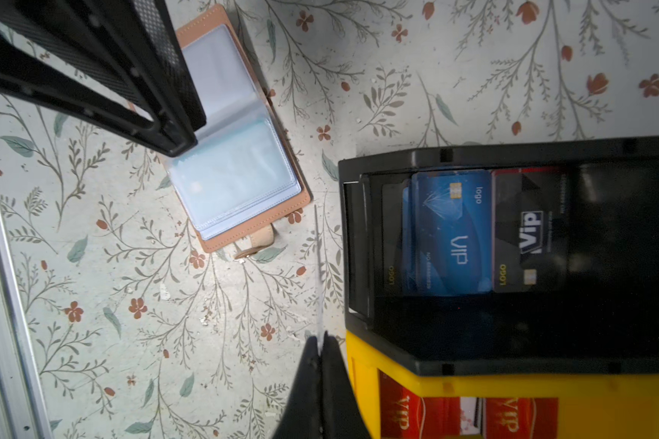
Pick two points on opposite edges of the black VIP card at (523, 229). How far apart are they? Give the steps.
Physical size ≈ 5.4 cm
Edge pixels: (494, 229), (568, 229)
Size in the image = 568 - 494 = 74 px
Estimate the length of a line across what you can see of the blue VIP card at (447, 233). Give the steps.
Physical size ≈ 5.8 cm
Edge pixels: (414, 234), (491, 232)
Size in the image = √((491 - 414)² + (234 - 232)²) = 77 px
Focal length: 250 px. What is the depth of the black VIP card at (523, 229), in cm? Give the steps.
Distance from the camera = focal length × physical size / size in the image = 250 × 5.4 / 74 = 18.2 cm
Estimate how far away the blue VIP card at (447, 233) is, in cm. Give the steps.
Distance from the camera = focal length × physical size / size in the image = 250 × 5.8 / 77 = 18.8 cm
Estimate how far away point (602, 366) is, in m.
0.133
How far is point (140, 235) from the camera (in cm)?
23.0
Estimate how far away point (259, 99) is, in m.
0.203
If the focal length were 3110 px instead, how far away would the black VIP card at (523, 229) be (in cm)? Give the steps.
Distance from the camera = focal length × physical size / size in the image = 3110 × 5.4 / 74 = 226.9 cm
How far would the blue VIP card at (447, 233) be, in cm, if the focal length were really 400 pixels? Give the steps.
Distance from the camera = focal length × physical size / size in the image = 400 × 5.8 / 77 = 30.1 cm
